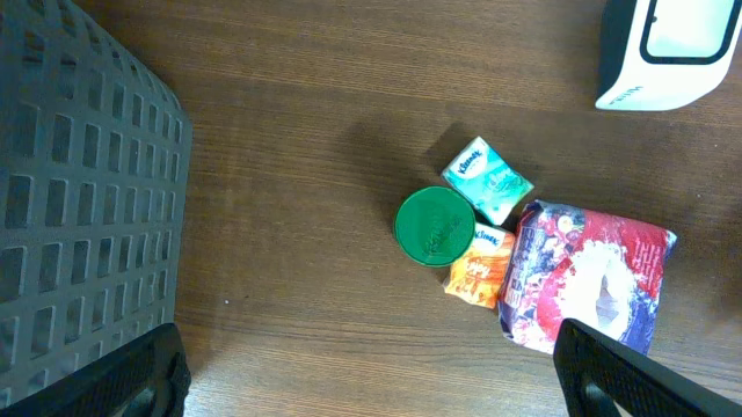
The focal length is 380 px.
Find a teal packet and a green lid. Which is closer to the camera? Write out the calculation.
Teal packet: at (478, 174), depth ≈ 36.0 cm
Green lid: at (434, 224), depth ≈ 31.0 cm
Depths: 31.0 < 36.0
Answer: green lid
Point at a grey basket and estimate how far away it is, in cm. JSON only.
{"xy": [96, 134], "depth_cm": 24.8}
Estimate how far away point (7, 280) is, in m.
0.193
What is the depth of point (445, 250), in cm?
31.0
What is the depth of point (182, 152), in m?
0.383
